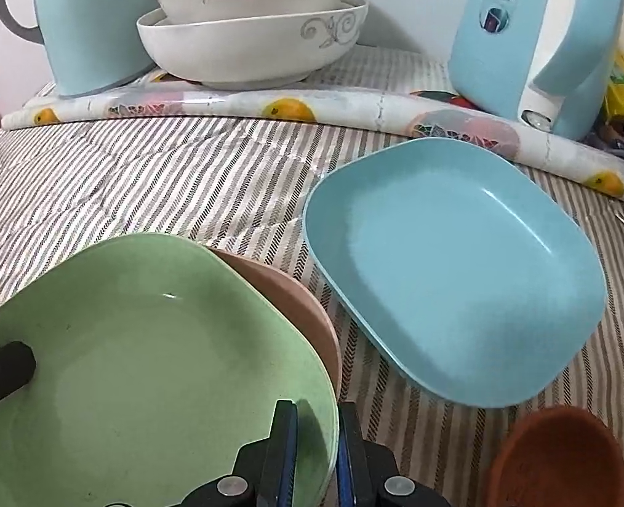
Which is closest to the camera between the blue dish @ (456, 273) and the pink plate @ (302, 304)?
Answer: the pink plate
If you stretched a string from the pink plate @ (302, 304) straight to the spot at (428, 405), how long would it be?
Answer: 69 millimeters
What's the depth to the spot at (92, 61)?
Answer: 295 millimeters
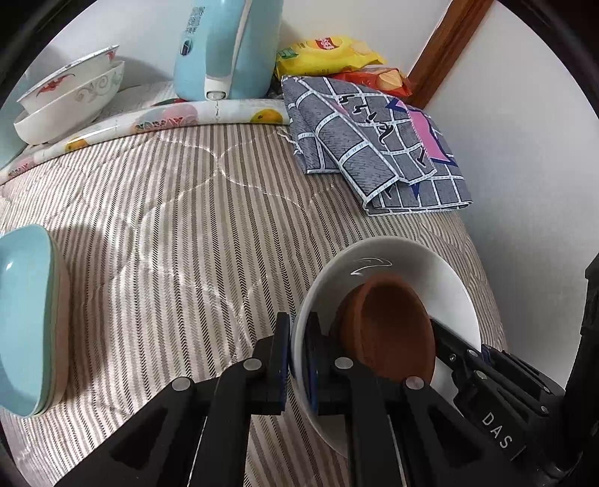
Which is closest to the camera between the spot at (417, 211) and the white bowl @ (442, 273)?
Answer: the white bowl @ (442, 273)
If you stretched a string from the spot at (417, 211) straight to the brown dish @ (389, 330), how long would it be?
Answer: 193 millimeters
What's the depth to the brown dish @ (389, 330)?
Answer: 128 millimeters
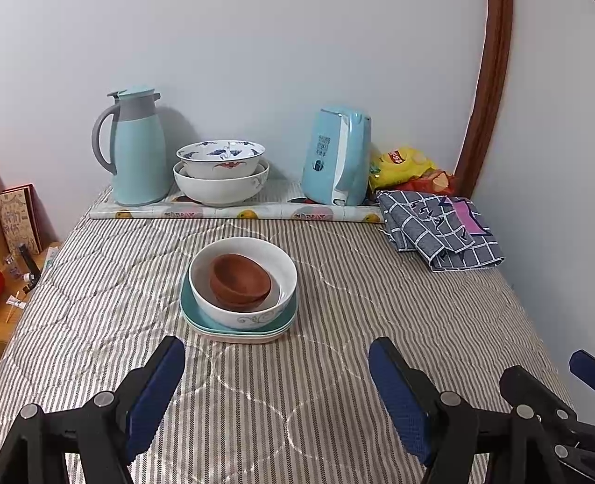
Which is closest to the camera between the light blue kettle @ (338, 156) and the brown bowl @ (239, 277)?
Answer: the brown bowl
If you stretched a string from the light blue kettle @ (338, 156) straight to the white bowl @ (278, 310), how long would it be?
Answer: 350 millimeters
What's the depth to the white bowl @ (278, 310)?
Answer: 302 millimeters
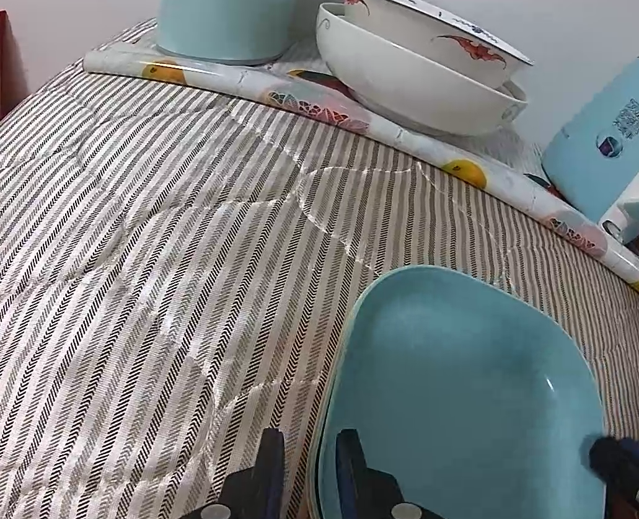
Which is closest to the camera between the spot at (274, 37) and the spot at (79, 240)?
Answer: the spot at (79, 240)
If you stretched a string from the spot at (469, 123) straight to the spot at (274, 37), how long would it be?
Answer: 188 millimeters
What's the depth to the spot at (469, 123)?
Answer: 266 millimeters
